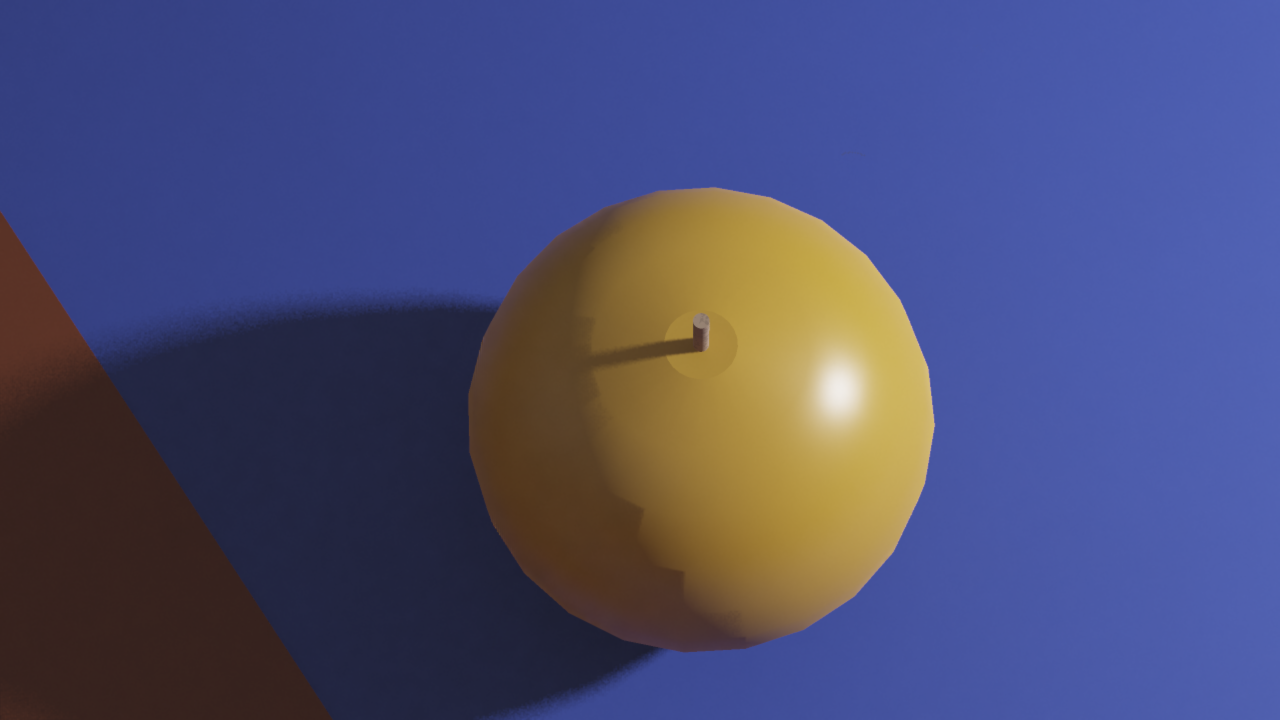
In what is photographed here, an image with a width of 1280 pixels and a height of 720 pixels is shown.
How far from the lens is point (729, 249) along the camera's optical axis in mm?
314

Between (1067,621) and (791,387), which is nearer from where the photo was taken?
(791,387)

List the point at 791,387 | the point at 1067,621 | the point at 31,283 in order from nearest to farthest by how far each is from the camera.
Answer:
the point at 791,387 < the point at 1067,621 < the point at 31,283

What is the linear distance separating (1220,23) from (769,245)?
0.144 meters

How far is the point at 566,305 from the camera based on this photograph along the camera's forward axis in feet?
1.033

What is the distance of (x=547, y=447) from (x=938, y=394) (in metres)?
0.101

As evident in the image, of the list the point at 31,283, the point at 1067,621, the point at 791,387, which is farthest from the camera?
the point at 31,283

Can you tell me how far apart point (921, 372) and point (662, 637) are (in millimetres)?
62

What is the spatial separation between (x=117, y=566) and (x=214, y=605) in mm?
21

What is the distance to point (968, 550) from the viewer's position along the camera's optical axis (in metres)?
0.369

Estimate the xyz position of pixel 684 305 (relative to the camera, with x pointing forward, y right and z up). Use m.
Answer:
(0.308, 0.007, 0.009)

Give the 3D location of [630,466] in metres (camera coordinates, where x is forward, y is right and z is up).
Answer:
(0.304, -0.001, -0.017)

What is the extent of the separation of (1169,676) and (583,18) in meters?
0.178

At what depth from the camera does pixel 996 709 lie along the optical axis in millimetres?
359

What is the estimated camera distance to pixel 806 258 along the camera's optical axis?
1.041 ft

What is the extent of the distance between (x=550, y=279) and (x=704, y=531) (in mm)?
50

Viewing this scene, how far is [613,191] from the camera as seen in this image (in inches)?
15.63

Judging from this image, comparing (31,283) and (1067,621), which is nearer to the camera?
(1067,621)

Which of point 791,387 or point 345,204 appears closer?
point 791,387

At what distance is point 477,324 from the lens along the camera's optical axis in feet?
1.272

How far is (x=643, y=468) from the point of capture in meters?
0.304

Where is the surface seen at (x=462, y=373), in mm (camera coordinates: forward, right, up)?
(384, -35, -3)

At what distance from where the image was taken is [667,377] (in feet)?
0.999
